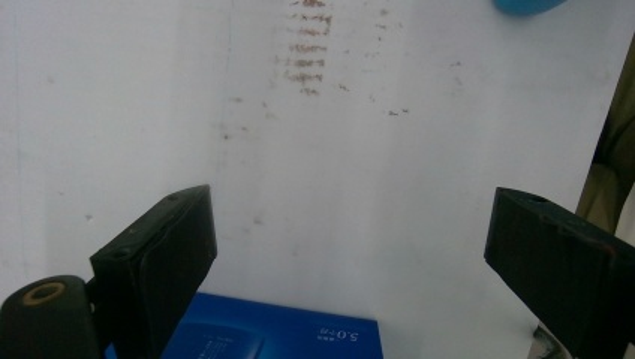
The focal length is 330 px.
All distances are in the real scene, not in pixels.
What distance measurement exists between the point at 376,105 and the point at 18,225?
34.1 cm

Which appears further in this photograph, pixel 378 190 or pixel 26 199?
pixel 26 199

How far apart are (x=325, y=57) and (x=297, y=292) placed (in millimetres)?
202

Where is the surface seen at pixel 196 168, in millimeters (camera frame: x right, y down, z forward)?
(-103, -10, 277)

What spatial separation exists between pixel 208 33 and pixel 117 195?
16.1cm

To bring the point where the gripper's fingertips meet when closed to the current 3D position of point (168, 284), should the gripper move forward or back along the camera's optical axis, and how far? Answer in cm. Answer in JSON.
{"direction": "back", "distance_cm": 4.3}

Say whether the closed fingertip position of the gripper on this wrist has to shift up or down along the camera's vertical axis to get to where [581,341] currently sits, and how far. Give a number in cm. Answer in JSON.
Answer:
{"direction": "down", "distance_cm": 2.4}

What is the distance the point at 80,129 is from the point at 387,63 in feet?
0.867

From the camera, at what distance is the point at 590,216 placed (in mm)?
374

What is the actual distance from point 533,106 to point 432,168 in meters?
0.090

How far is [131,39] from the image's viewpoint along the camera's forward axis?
26.2cm

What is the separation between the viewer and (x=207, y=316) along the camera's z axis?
0.268 metres

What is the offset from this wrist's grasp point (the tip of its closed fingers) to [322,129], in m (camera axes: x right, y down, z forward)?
(-0.006, -0.049, 0.151)

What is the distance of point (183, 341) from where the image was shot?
23.5cm

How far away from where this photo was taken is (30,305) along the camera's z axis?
0.055 metres

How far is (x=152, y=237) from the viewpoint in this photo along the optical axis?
67 mm

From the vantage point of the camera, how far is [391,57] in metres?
0.252

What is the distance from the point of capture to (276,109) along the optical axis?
0.264m

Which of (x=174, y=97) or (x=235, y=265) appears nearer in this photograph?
(x=174, y=97)

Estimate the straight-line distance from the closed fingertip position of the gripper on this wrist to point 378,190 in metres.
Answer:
0.162

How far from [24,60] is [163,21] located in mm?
126

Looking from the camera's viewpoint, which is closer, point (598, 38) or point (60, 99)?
point (598, 38)

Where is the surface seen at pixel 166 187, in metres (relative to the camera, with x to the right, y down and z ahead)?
(-0.131, 0.007, 0.282)

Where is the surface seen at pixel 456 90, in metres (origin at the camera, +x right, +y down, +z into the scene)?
(0.108, -0.070, 0.253)

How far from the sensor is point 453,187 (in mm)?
266
